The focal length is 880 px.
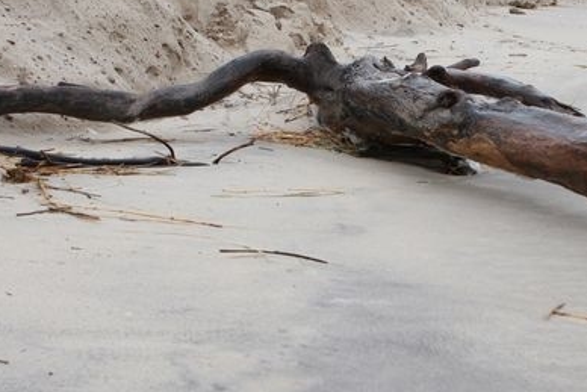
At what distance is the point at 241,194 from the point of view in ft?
10.0

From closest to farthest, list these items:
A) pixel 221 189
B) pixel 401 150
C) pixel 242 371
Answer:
pixel 242 371
pixel 221 189
pixel 401 150

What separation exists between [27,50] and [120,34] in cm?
74

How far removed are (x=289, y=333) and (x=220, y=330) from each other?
14 cm

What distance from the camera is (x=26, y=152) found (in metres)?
3.29

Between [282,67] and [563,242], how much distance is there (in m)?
1.94

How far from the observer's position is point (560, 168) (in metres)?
2.80

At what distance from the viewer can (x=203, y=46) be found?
19.2 ft

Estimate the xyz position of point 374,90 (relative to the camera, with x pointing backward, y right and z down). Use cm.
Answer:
(-368, 34, -45)

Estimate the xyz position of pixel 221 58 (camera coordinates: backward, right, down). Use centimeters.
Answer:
(-592, -48, -93)

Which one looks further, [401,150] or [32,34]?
[32,34]

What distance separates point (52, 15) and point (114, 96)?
1404 millimetres

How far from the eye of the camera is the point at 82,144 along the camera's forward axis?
401cm

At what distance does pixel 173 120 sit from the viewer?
4.74m

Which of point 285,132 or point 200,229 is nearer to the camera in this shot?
point 200,229

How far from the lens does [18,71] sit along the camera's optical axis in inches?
175

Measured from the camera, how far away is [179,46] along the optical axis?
18.3 ft

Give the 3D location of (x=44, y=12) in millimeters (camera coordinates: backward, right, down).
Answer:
(-5056, -1415, -1046)

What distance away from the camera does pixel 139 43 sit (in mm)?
5325

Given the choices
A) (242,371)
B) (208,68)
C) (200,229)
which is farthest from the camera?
(208,68)

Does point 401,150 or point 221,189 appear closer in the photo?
point 221,189

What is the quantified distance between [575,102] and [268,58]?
1984mm

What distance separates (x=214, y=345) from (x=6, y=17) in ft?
11.9
